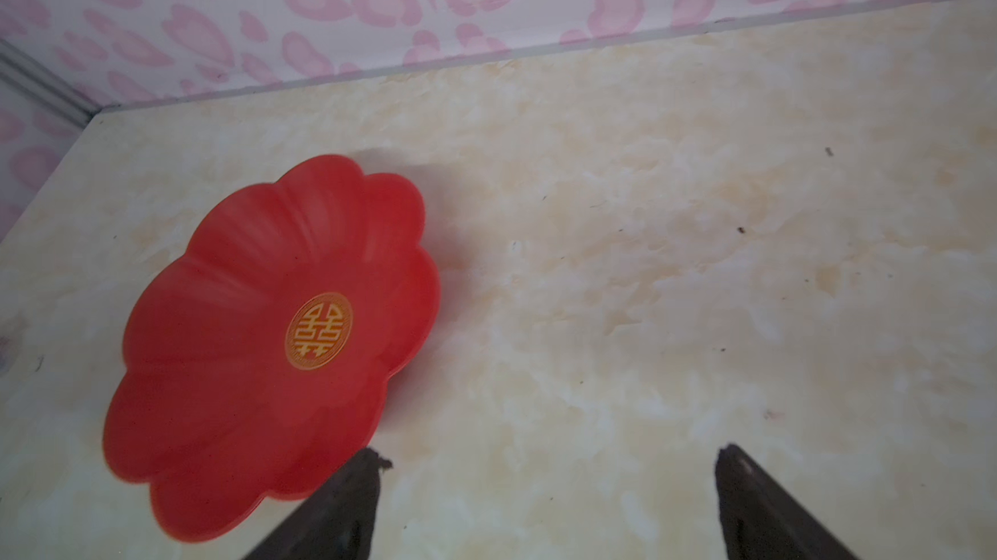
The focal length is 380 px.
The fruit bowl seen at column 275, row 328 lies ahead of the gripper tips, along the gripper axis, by 0.201 metres.
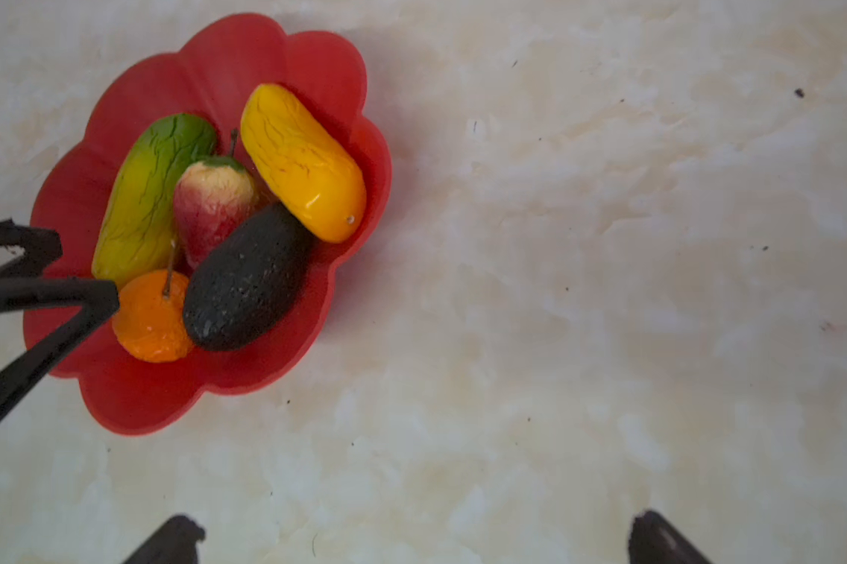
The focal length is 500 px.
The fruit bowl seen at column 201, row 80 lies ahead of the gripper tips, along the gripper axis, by 0.313 metres.
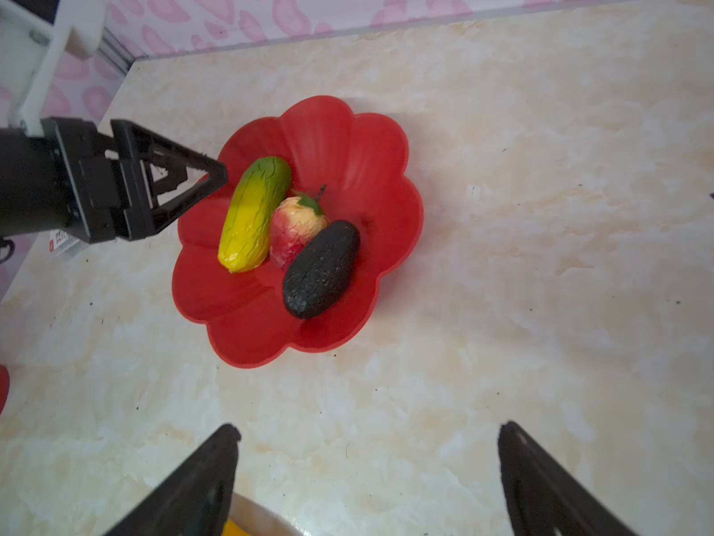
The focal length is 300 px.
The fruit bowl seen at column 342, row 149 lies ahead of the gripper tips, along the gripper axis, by 0.274 metres.
